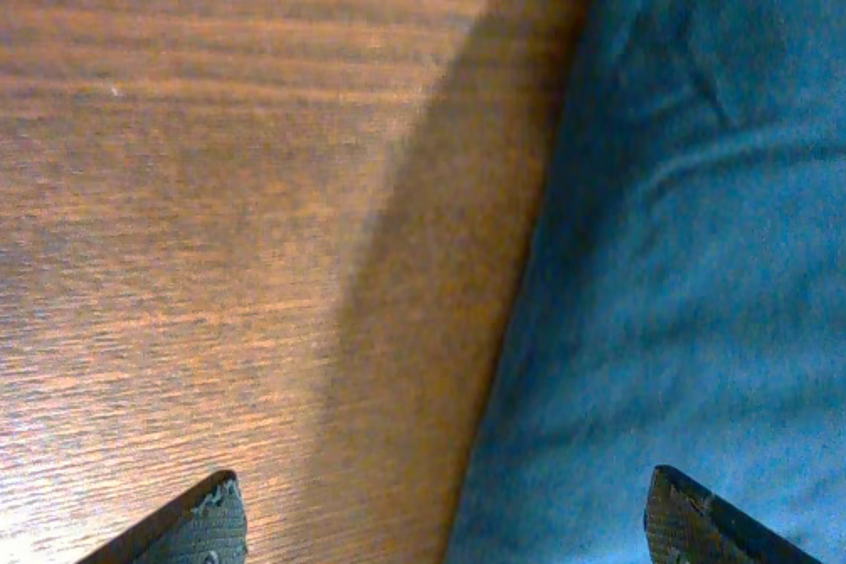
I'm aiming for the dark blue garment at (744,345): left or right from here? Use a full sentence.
To line up with the dark blue garment at (744,345), the gripper must shift right.
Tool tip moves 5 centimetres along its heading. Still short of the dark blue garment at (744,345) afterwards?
Yes.
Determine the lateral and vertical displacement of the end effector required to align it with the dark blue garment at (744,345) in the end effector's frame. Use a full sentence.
The in-plane displacement from the gripper axis to the dark blue garment at (744,345) amounts to 10.4 centimetres right and 2.6 centimetres down.
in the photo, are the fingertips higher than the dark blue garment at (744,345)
No.
